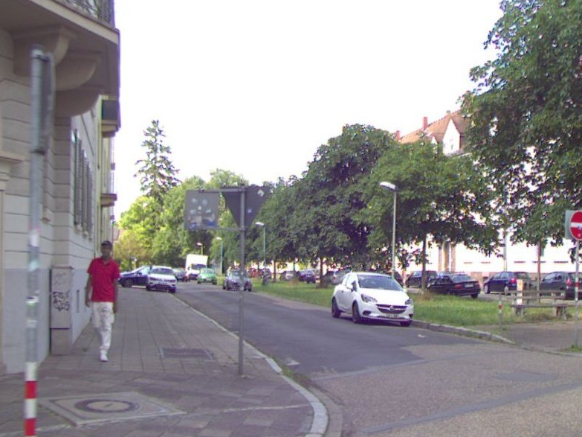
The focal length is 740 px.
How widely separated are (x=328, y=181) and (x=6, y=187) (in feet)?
107

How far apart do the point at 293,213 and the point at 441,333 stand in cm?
2473

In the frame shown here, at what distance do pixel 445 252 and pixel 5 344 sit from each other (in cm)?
5694

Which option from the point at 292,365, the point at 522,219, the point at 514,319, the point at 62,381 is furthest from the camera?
the point at 522,219

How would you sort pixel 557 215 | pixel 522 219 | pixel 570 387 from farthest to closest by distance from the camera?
pixel 522 219 > pixel 557 215 > pixel 570 387

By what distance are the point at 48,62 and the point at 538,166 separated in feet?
79.2

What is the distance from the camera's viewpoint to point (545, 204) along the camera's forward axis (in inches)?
893

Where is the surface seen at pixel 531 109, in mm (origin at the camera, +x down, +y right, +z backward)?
(-3512, 8134, -25120)

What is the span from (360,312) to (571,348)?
7200 mm

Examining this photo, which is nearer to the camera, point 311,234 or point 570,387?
point 570,387

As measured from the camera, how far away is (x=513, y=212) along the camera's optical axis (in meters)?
27.6

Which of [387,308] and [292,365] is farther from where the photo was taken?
[387,308]

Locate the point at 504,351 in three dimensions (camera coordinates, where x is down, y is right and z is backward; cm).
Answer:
(238, 397, -1354)

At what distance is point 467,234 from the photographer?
3206 centimetres

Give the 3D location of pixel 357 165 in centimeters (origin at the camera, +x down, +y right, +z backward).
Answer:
(-268, 354, -3945)

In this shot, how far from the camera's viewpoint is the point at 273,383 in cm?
1010

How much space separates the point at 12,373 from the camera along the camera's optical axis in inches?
363

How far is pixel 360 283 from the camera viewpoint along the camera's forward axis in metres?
21.6

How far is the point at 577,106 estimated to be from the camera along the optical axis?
22.0 m

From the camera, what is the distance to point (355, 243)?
39.4 m

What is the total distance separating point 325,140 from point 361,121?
223 cm

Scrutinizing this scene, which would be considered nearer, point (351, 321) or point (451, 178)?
point (351, 321)

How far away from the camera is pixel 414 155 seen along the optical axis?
106ft
